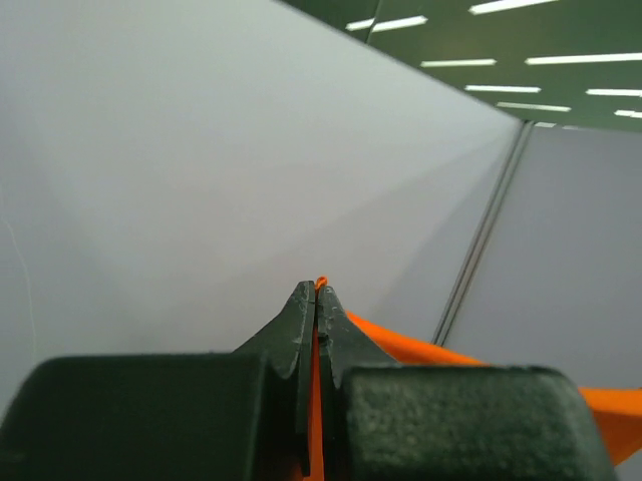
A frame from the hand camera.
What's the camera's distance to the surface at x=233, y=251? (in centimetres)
~76.4 centimetres
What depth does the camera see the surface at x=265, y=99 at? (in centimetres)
~68.8 centimetres
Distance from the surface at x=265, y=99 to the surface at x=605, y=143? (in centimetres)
~74.8 centimetres
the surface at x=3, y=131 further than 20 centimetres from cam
Yep
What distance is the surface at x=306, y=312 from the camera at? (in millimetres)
~111 millimetres
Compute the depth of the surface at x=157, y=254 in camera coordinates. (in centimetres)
~70.0 centimetres
